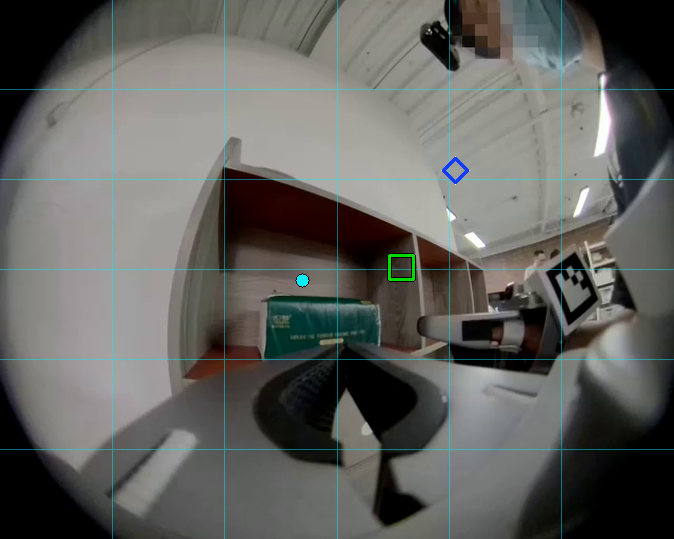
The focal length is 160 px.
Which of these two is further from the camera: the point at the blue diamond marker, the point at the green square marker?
point at the blue diamond marker
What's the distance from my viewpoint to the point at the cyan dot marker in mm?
294
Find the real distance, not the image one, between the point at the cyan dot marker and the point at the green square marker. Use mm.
188
